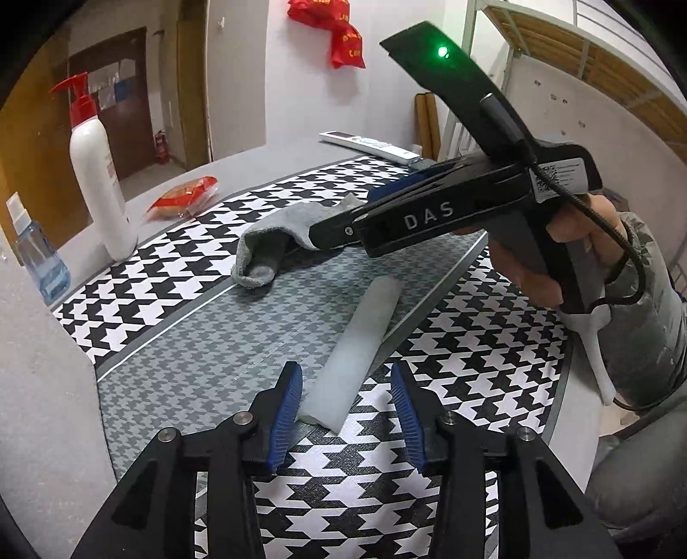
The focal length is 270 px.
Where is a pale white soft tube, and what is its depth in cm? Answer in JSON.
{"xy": [327, 404], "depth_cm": 12.8}
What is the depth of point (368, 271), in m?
0.201
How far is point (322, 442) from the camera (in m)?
0.119
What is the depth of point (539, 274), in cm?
12.8
